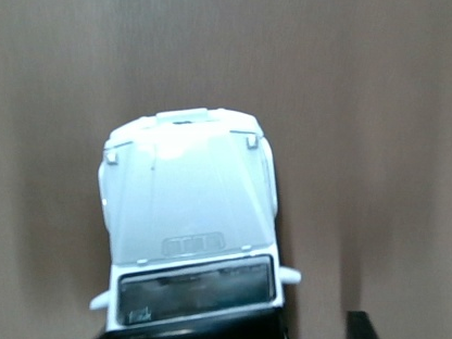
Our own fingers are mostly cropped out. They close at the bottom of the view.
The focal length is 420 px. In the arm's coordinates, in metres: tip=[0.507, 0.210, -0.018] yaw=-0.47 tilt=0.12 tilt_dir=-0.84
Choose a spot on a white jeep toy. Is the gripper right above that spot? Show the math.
White jeep toy: at (190, 217)
Where the gripper would land: (242, 326)
Offset right in the picture ≈ -0.016 m
Offset up in the picture ≈ 0.053 m
Picture right, in the arm's axes = (cos(yaw), sin(yaw)) = (cos(-0.47), sin(-0.47)) = (0.892, -0.453)
Picture up, in the arm's axes = (-sin(yaw), cos(yaw)) = (0.453, 0.892)
Move = offset right × picture right + offset up × picture up = -0.016 × (0.892, -0.453) + 0.053 × (0.453, 0.892) = (0.010, 0.055) m
Goal = tip + move = (0.507, 0.210) + (0.010, 0.055) = (0.517, 0.265) m
Distance to move = √(0.010² + 0.055²) = 0.056 m
Lined up (within 0.02 m)? 0.056 ≥ 0.02, so no
